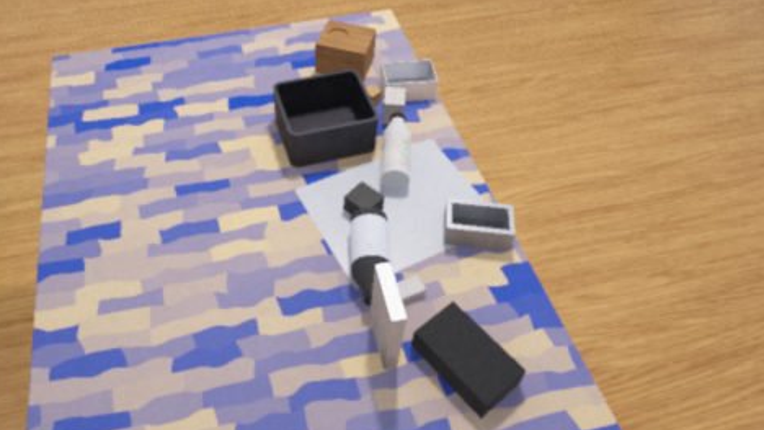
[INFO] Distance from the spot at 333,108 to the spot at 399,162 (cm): 23.3 cm
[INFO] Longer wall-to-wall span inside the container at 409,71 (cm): 10.4 cm
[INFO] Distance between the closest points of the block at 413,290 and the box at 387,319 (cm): 3.6 cm
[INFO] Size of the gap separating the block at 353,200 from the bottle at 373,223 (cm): 1.1 cm
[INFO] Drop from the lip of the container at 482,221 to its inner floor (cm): 4.0 cm
